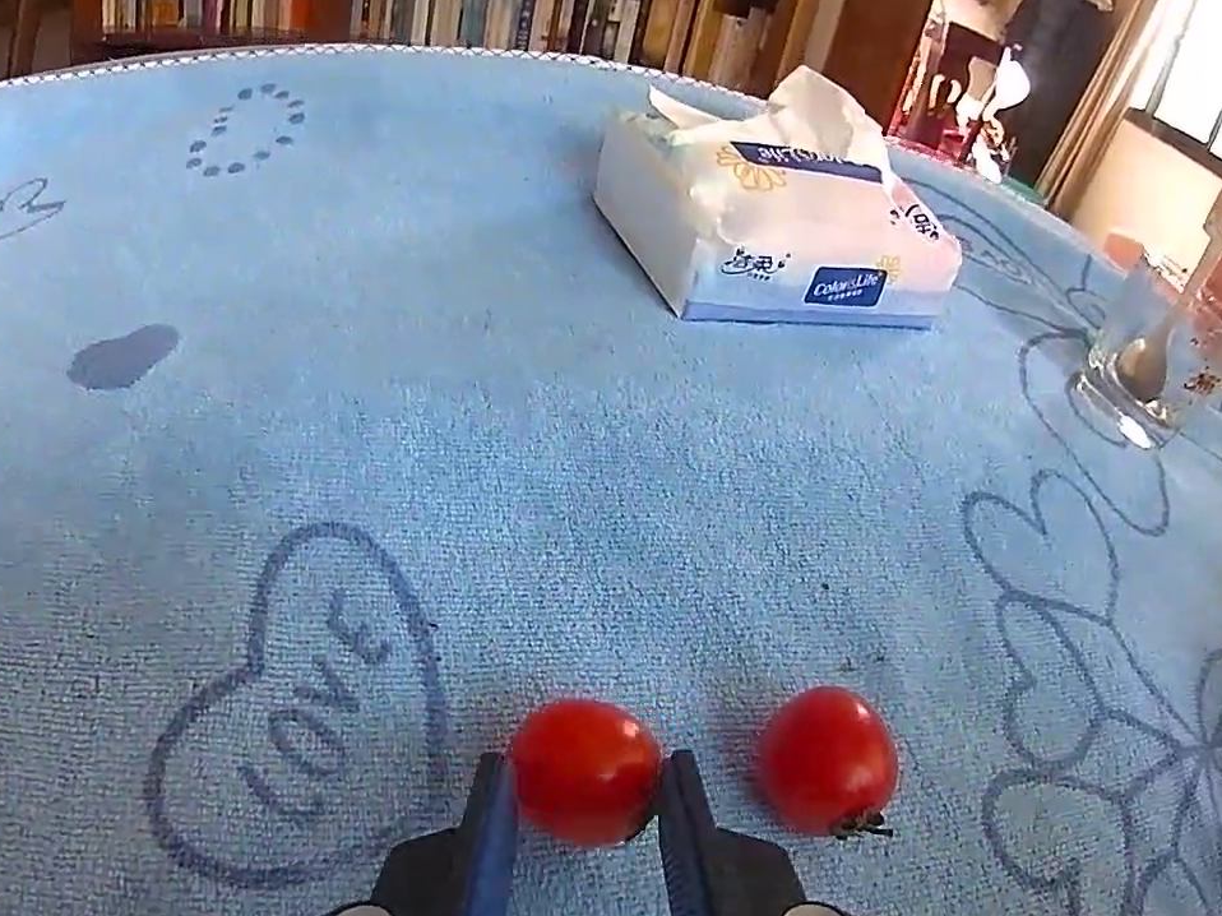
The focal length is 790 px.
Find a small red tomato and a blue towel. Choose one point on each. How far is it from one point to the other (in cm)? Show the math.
Small red tomato: pixel (583, 760), depth ≈ 12.6 cm
Blue towel: pixel (45, 605), depth ≈ 14.0 cm
Offset in the image plane ≈ 11.9 cm
Depth offset = 14.0 - 12.6 = 1.4 cm
Total distance = √(offset in the image plane² + depth offset²) = √(11.9² + 1.4²) = 12.0 cm
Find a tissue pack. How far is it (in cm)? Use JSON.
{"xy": [782, 213], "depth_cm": 23.8}
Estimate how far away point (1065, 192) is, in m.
3.369
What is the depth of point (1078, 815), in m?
0.160
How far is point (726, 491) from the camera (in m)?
0.203
